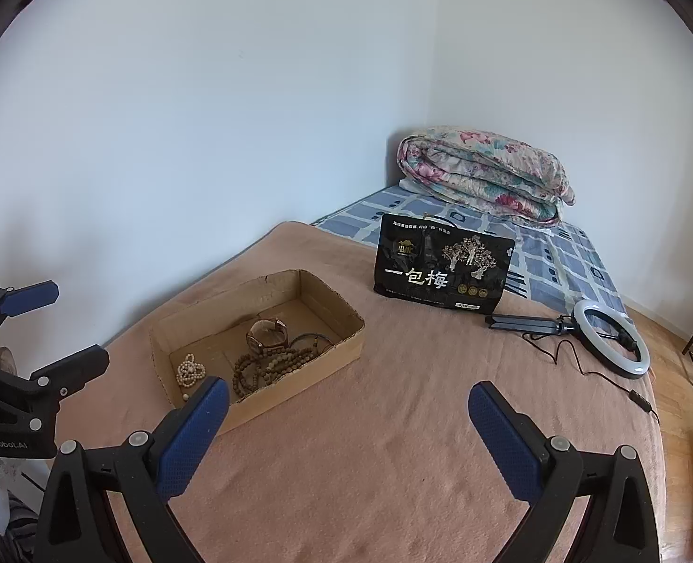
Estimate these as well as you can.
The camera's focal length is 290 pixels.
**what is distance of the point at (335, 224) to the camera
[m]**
Approximately 0.810 metres

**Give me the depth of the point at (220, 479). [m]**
Approximately 0.235 metres

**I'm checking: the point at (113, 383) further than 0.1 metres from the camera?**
Yes

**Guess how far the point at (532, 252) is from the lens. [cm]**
Approximately 79.6 centimetres

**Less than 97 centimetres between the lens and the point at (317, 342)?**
Yes

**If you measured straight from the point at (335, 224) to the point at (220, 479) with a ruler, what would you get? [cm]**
Approximately 69.2 centimetres

